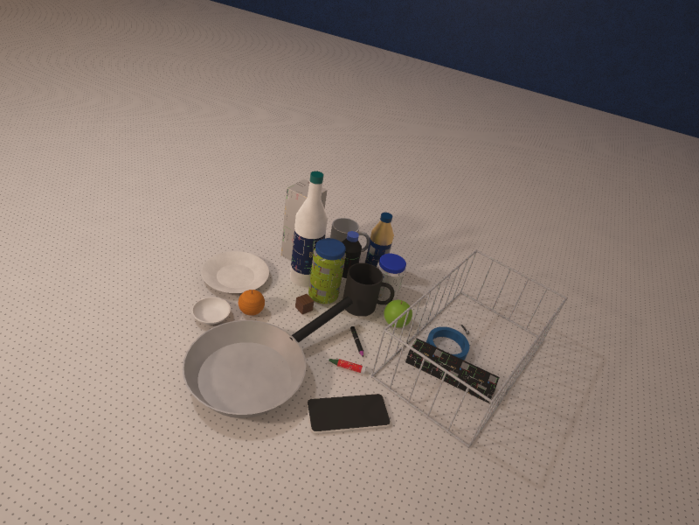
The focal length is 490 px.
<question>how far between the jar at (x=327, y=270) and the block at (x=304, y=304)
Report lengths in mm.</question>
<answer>That's roughly 97 millimeters.</answer>
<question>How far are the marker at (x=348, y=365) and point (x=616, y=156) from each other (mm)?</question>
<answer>That's roughly 1944 millimeters.</answer>
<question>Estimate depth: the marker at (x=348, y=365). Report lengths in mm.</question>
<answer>Depth: 1053 millimeters.</answer>
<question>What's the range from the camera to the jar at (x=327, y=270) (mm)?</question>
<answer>I'd estimate 1143 millimeters.</answer>
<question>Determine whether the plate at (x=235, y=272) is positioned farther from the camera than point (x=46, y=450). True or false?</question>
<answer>True</answer>
